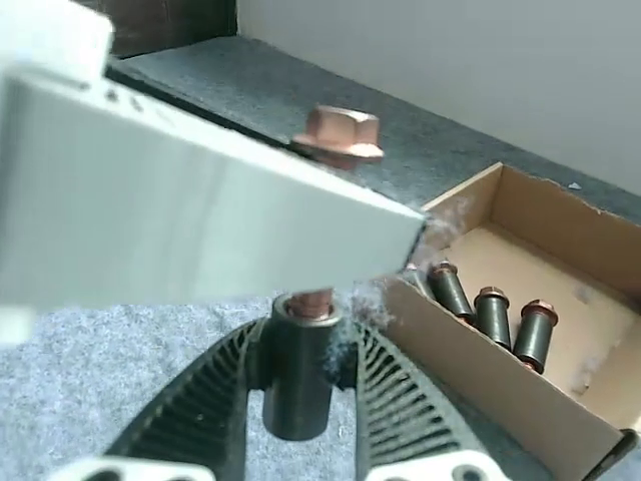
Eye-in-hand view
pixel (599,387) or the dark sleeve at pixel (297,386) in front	The dark sleeve at pixel (297,386)
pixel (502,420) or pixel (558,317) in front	Pixel (502,420)
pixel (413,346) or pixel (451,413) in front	Pixel (451,413)
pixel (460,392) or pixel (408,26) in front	Pixel (460,392)
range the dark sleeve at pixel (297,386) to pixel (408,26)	19.0 inches
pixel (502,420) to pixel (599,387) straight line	2.2 inches
